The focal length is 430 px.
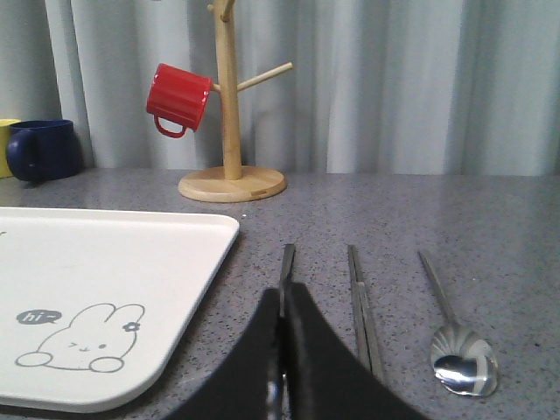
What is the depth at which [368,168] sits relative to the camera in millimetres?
674

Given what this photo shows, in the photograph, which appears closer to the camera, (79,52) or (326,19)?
(326,19)

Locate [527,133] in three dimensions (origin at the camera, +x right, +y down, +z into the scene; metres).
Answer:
(0.358, -0.095, 0.623)

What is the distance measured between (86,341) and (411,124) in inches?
20.74

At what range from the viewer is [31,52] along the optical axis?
2.297ft

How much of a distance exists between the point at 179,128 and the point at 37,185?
0.707ft

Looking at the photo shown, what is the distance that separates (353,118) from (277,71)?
0.141 meters

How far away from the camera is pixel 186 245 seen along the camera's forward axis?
16.47 inches

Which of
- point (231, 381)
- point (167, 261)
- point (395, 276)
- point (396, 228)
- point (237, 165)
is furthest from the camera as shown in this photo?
point (237, 165)

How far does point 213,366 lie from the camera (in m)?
0.260

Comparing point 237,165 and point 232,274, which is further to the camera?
point 237,165

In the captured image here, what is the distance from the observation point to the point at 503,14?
585mm

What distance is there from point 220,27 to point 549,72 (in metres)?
0.445

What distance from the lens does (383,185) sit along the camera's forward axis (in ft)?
1.977

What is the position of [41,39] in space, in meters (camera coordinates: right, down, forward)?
(-0.382, -0.259, 0.704)

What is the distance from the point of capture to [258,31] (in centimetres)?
62.0

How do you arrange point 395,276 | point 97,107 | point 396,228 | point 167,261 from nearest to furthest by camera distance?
point 395,276, point 167,261, point 396,228, point 97,107

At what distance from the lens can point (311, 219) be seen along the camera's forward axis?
48.4cm

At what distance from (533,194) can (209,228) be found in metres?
0.416

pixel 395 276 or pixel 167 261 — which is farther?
pixel 167 261

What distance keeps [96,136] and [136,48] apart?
6.08 inches

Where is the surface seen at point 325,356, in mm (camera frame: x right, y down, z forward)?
(9, 29, 79)

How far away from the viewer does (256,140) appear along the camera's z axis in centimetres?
67.4
